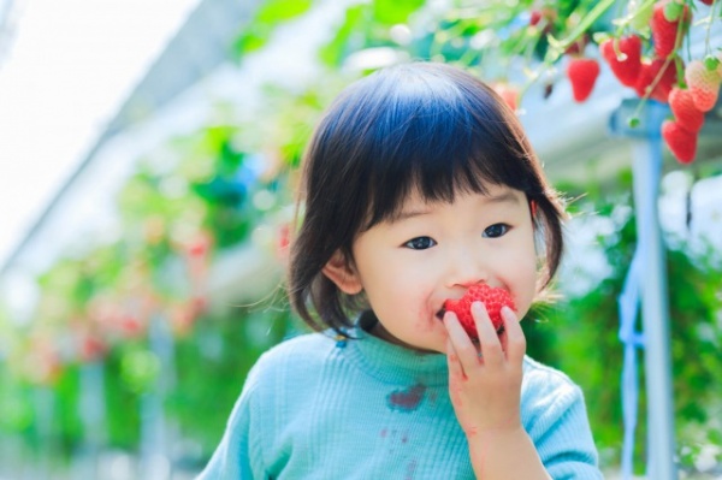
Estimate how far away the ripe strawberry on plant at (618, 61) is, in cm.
105.1
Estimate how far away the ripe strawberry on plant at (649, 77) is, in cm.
105.3
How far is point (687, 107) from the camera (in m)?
1.008
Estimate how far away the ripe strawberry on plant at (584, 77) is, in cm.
113.6
